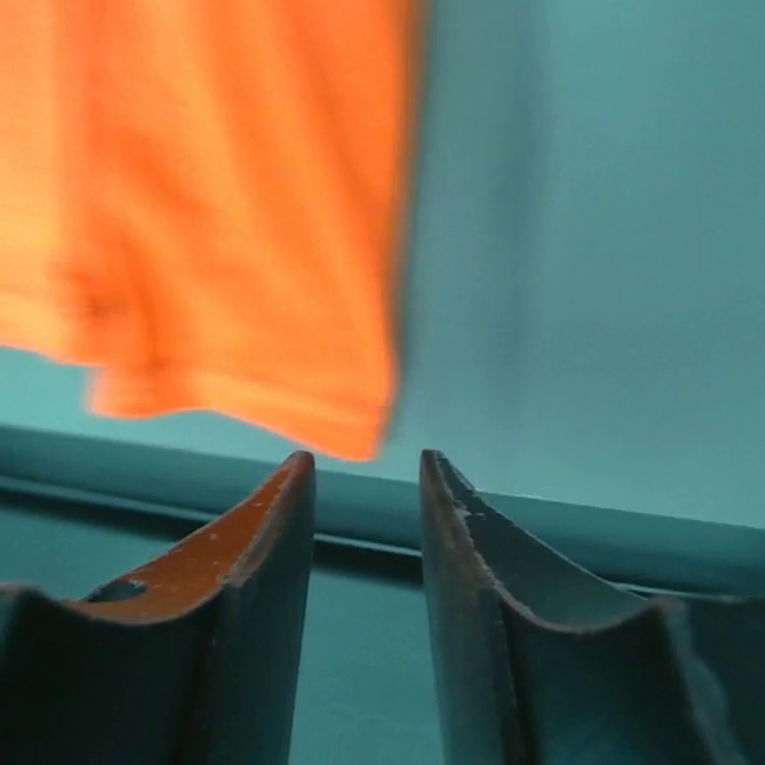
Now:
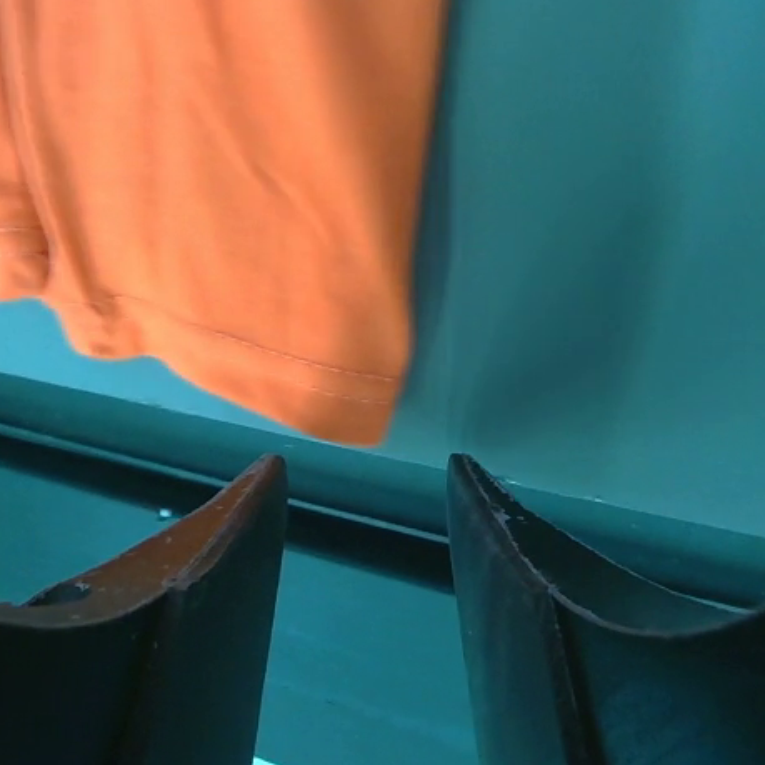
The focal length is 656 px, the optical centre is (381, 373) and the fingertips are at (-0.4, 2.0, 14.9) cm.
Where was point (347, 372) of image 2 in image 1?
[345, 402]
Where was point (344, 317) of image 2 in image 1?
[343, 361]
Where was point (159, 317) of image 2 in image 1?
[205, 369]
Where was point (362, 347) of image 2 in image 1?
[357, 383]
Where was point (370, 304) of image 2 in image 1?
[364, 350]
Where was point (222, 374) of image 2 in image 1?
[252, 408]
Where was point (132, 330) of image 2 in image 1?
[182, 381]
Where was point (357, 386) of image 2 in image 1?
[353, 413]
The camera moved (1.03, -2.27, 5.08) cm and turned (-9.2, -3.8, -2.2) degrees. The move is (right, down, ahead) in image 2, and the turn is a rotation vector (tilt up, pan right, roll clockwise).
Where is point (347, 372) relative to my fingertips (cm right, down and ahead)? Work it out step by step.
Same point in image 1: (345, 402)
Lens distortion: small
With the camera's turn undone = (345, 402) rotated by (9.2, 3.8, 2.2) degrees = (389, 296)
Parallax in y = 296 - 372 = -76 px
Pixels from centre = 296 - 373 = -77 px
Depth = (focal length · move down - pixels from centre · move ahead) / parallax = (656 · (-2.27) - (-77) · 5.08) / (-76) = (-1489.12 - (-391.16)) / (-76) = -1097.96 / (-76) = 14.4 cm
Right of the camera = (x - centre x) · depth / focal length = (347 - 381) · 14.4 / 656 = -0.7 cm
Down from the camera = (y - centre y) · depth / focal length = (372 - 373) · 14.4 / 656 = 0.0 cm
From the fingertips = (right, down, depth) - fingertips = (-0.7, 0.0, 14.4) - (-0.4, 2.0, 14.9) = (-0.3, -2.0, -0.5) cm
Between the fingers? maybe
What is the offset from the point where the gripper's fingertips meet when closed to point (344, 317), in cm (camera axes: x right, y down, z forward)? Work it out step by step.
Same point in image 1: (343, 361)
Lens distortion: small
With the camera's turn undone = (343, 361) rotated by (9.2, 3.8, 2.2) degrees = (389, 254)
Parallax in y = 254 - 317 = -63 px
Pixels from centre = 254 - 373 = -119 px
Depth = (focal length · move down - pixels from centre · move ahead) / parallax = (656 · (-2.27) - (-119) · 5.08) / (-63) = (-1489.12 - (-604.52)) / (-63) = -884.6 / (-63) = 14.0 cm
Right of the camera = (x - centre x) · depth / focal length = (344 - 381) · 14.0 / 656 = -0.8 cm
Down from the camera = (y - centre y) · depth / focal length = (317 - 373) · 14.0 / 656 = -1.2 cm
From the fingertips = (right, down, depth) - fingertips = (-0.8, -1.2, 14.0) - (-0.4, 2.0, 14.9) = (-0.4, -3.2, -0.9) cm
Between the fingers? no
